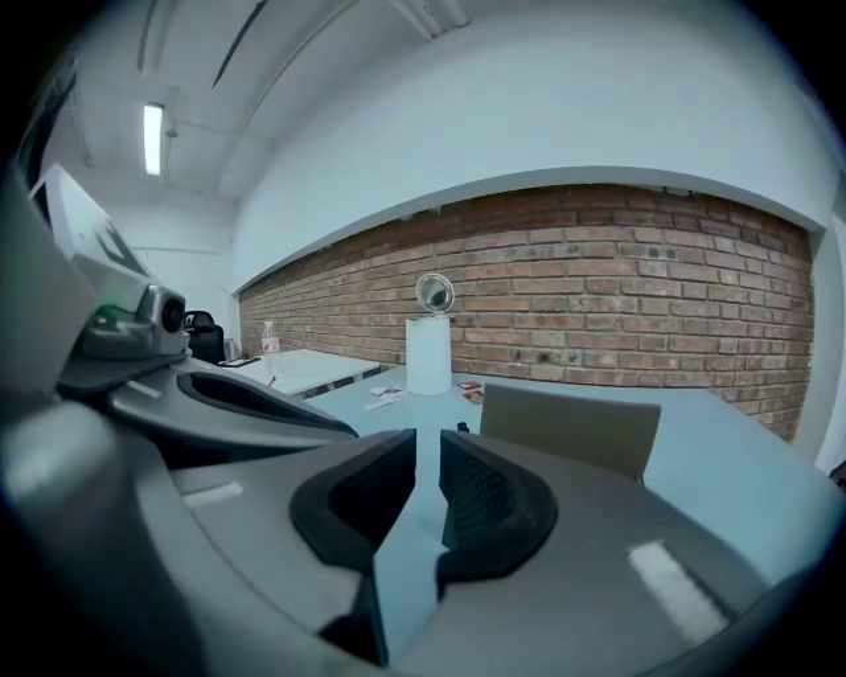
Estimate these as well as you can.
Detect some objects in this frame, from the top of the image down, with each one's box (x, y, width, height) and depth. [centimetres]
white cylinder: [406, 315, 46, 80]; 53.8 cm
clear plastic bottle: [262, 320, 18, 34]; 66.8 cm

